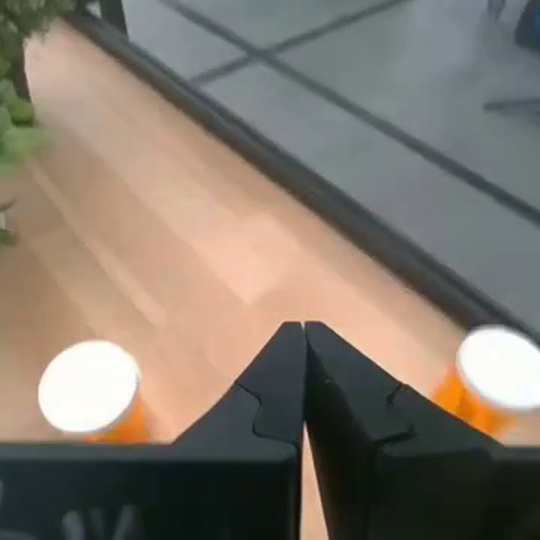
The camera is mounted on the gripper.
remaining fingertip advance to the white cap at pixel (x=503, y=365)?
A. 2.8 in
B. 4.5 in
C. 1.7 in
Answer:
B
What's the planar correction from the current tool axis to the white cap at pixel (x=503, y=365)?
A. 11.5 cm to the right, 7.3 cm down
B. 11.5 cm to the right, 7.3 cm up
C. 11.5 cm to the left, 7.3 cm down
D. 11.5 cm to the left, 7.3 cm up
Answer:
A
